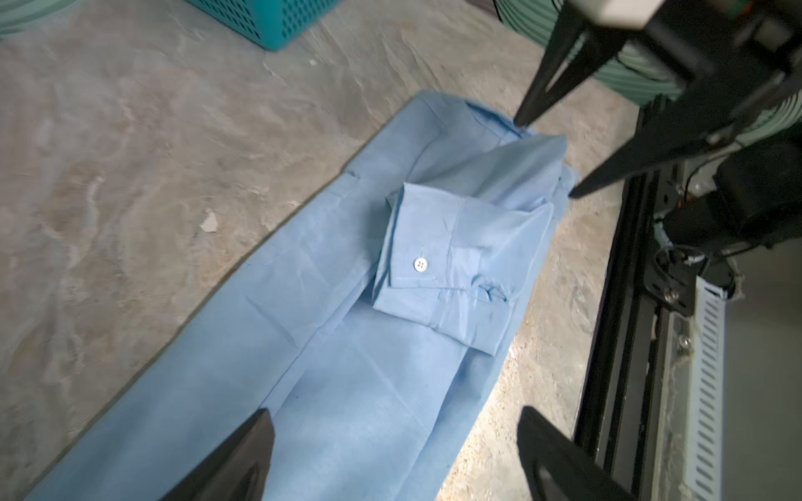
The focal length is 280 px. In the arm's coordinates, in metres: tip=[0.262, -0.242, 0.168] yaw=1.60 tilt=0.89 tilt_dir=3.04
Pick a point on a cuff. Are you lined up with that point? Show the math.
Cuff: pixel (425, 260)
Spot straight below the gripper: (365, 402)
Offset right in the picture ≈ 0.047 m
Offset up in the picture ≈ 0.103 m
Picture right, in the arm's axes = (cos(yaw), sin(yaw)) = (cos(1.60), sin(1.60)) = (-0.029, 1.000)
Picture up, in the arm's axes = (-sin(yaw), cos(yaw)) = (-1.000, -0.029)
Move = offset right · picture right + offset up · picture up = 0.047 · (-0.029, 1.000) + 0.103 · (-1.000, -0.029) = (-0.104, 0.044) m
New position = tip + move = (0.262, -0.242) + (-0.104, 0.044) = (0.158, -0.198) m
Distance to move = √((-0.104)² + 0.044²) = 0.113 m
Lined up (within 0.02 m)? 0.113 ≥ 0.02, so no
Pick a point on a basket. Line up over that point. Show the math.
Basket: pixel (268, 21)
Spot straight below the gripper: (365, 402)
Offset right in the picture ≈ -0.126 m
Offset up in the picture ≈ 0.378 m
Picture right, in the arm's axes = (cos(yaw), sin(yaw)) = (cos(1.60), sin(1.60)) = (-0.029, 1.000)
Picture up, in the arm's axes = (-sin(yaw), cos(yaw)) = (-1.000, -0.029)
Move = offset right · picture right + offset up · picture up = -0.126 · (-0.029, 1.000) + 0.378 · (-1.000, -0.029) = (-0.374, -0.137) m
New position = tip + move = (0.262, -0.242) + (-0.374, -0.137) = (-0.112, -0.379) m
Distance to move = √((-0.374)² + (-0.137)²) = 0.398 m
Lined up before the move (within 0.02 m)? 0.398 ≥ 0.02, so no
